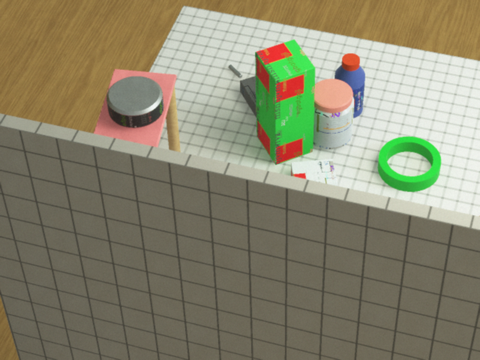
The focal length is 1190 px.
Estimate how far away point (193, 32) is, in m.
2.21
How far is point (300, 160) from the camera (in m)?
1.99
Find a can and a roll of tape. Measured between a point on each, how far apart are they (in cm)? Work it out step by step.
Can: at (135, 102), depth ≈ 178.5 cm
Roll of tape: at (406, 180), depth ≈ 191.9 cm
Gap across the image ≈ 43.9 cm
Depth gap = 191.9 - 178.5 = 13.4 cm
Total distance = sqrt(gap across the image^2 + depth gap^2) = sqrt(43.9^2 + 13.4^2) = 45.9 cm
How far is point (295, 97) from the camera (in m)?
1.88
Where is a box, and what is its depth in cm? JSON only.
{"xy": [285, 101], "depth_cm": 187.9}
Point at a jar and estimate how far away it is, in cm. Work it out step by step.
Position in the image: (333, 114)
Edge pixels: (332, 149), (334, 79)
Size in the image = sqrt((334 - 332)^2 + (149 - 79)^2) = 70 px
True size ≈ 11.7 cm
Distance = focal length * true size / size in the image = 1190 * 11.7 / 70 = 198.9 cm
